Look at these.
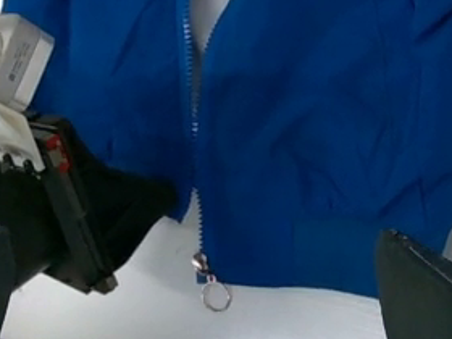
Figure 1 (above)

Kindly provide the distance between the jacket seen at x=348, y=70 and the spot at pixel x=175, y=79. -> approx. 0.127 m
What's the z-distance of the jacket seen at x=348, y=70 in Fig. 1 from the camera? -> approx. 0.339 m
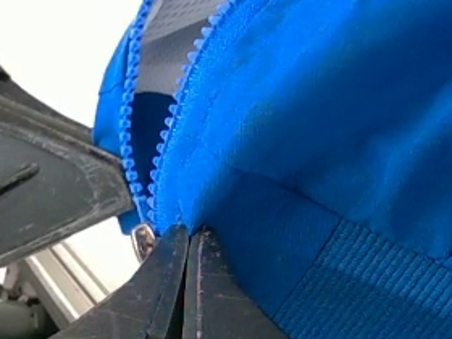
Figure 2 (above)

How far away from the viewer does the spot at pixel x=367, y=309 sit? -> approx. 0.149 m
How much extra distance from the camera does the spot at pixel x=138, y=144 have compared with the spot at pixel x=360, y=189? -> approx. 0.028 m
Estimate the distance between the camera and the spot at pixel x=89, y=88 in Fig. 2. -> approx. 0.493 m
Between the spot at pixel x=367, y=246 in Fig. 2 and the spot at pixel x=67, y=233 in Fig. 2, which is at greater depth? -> the spot at pixel x=67, y=233 in Fig. 2
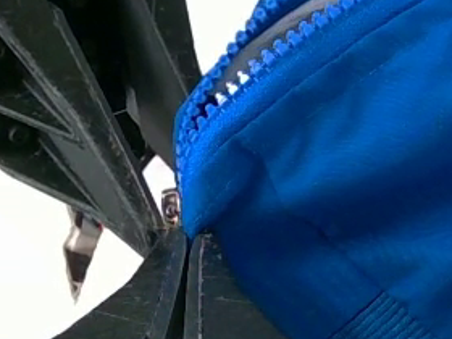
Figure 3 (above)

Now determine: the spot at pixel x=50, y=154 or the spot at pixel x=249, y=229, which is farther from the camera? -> the spot at pixel x=50, y=154
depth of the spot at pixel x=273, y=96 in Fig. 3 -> approx. 0.132 m
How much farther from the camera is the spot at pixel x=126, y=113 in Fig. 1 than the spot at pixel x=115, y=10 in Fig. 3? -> 0.236 m
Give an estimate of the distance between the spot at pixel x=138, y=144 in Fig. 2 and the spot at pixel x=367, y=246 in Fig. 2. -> approx. 0.070 m
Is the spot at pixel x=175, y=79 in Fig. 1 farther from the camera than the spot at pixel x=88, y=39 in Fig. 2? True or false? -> false
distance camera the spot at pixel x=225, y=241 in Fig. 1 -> approx. 0.392 m
